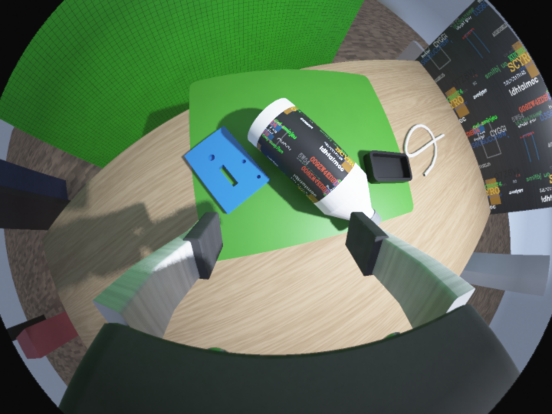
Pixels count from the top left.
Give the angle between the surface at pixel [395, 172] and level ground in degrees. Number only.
0
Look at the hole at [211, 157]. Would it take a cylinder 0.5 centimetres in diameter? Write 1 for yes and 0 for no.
1
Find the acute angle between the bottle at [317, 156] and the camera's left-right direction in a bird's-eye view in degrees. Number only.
44
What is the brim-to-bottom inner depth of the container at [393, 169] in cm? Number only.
1.4
